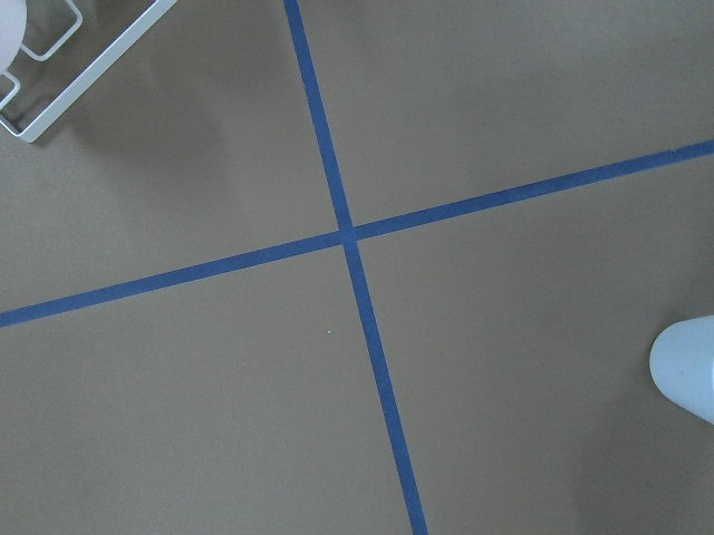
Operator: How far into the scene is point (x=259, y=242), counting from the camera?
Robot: 36.5 cm.
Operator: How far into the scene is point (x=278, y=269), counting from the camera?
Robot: 36.3 cm.
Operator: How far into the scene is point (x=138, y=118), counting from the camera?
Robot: 37.3 cm.
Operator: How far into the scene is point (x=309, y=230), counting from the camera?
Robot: 36.5 cm.
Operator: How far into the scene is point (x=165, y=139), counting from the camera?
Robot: 37.1 cm.
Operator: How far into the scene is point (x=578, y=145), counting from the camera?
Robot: 36.3 cm.
